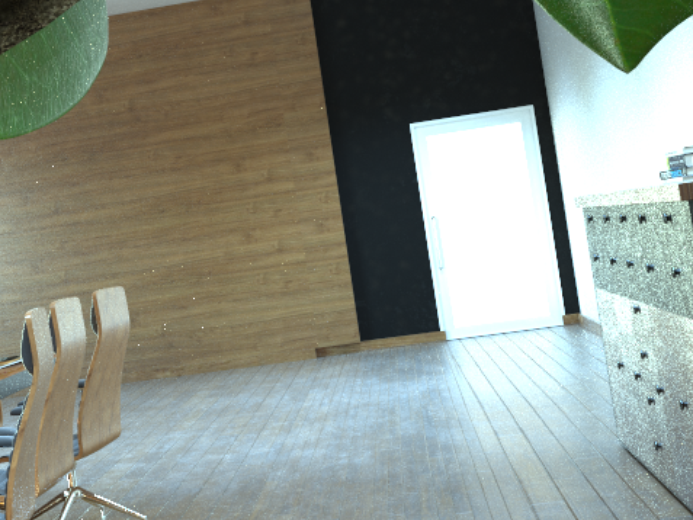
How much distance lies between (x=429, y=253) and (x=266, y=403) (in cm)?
349

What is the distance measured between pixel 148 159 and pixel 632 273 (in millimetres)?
8119

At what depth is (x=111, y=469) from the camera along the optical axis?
7691 millimetres

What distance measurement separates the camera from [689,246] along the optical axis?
14.2 feet

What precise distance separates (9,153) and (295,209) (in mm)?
3000

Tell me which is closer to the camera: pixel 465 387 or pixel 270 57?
pixel 465 387

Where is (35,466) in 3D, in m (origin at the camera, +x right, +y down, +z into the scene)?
(-1.18, 0.79, 4.85)

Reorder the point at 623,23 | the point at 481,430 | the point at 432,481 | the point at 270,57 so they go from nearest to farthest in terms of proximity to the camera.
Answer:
the point at 623,23
the point at 432,481
the point at 481,430
the point at 270,57

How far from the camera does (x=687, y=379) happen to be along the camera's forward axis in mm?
4684

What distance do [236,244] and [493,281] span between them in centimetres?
255

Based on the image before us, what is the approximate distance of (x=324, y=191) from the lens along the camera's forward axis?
42.0 ft

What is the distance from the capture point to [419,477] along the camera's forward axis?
6354 millimetres

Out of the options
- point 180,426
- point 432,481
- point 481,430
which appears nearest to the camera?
point 432,481

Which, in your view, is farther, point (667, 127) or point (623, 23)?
point (667, 127)

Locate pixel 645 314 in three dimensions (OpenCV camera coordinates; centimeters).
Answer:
(117, 21, 529)

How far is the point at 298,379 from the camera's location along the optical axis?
11172 mm

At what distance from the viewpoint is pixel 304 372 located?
11684 millimetres

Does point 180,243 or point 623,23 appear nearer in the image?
point 623,23

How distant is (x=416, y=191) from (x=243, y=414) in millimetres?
4164

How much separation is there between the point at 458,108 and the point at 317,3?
174 centimetres

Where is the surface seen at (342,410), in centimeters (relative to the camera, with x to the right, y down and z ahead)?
(-4, 103, 897)

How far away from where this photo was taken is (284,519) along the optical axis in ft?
19.0

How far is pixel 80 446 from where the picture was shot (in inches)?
224
